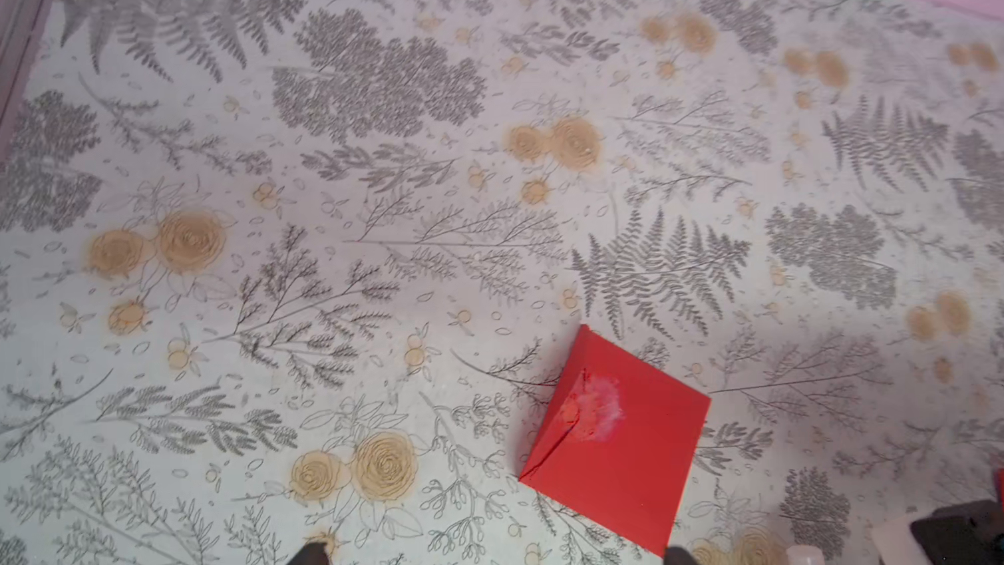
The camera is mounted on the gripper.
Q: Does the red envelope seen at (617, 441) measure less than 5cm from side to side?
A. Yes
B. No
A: B
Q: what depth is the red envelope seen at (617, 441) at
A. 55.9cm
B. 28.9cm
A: B
